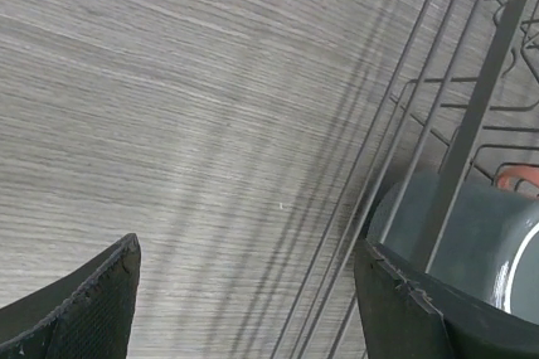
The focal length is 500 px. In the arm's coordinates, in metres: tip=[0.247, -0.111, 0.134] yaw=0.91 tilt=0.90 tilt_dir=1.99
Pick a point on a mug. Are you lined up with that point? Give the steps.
Mug: at (506, 251)
Where the gripper would land, going straight down: (132, 197)
Error right in the picture ≈ 0.146 m
Error up in the picture ≈ -0.023 m
Picture right, in the arm's axes = (cos(yaw), sin(yaw)) = (cos(0.91), sin(0.91)) = (0.614, 0.790)
Picture up, in the arm's axes = (-sin(yaw), cos(yaw)) = (-0.790, 0.614)
Move = error right × picture right + error up × picture up = 0.146 × (0.614, 0.790) + (-0.023) × (-0.790, 0.614) = (0.108, 0.101) m
Goal = tip + move = (0.247, -0.111) + (0.108, 0.101) = (0.355, -0.010) m
Distance to move = √(0.108² + 0.101²) = 0.148 m
Lined up (within 0.02 m)? 0.148 ≥ 0.02, so no
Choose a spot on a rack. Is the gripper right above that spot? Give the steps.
Rack: at (529, 66)
Where the gripper would land, going straight down: (132, 197)
Error right in the picture ≈ 0.327 m
Error up in the picture ≈ 0.087 m
Picture right, in the arm's axes = (cos(yaw), sin(yaw)) = (cos(0.91), sin(0.91)) = (0.614, 0.790)
Picture up, in the arm's axes = (-sin(yaw), cos(yaw)) = (-0.790, 0.614)
Move = error right × picture right + error up × picture up = 0.327 × (0.614, 0.790) + 0.087 × (-0.790, 0.614) = (0.132, 0.312) m
Goal = tip + move = (0.247, -0.111) + (0.132, 0.312) = (0.379, 0.201) m
Distance to move = √(0.132² + 0.312²) = 0.339 m
Lined up (within 0.02 m)? 0.339 ≥ 0.02, so no
